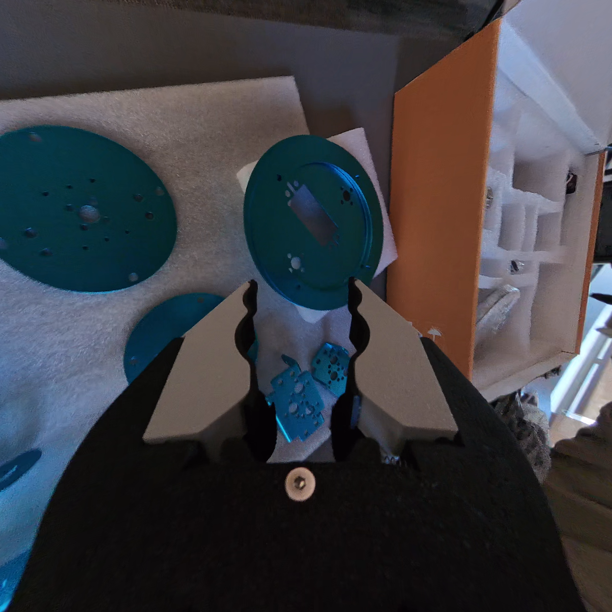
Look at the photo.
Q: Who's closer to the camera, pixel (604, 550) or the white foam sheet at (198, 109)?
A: white foam sheet at (198, 109)
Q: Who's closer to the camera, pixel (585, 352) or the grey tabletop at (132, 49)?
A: grey tabletop at (132, 49)
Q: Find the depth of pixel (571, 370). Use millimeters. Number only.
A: 2347
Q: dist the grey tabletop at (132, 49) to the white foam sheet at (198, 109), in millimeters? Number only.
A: 37
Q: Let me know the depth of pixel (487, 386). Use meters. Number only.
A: 0.258
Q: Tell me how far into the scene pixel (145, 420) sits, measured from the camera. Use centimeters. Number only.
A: 6.5
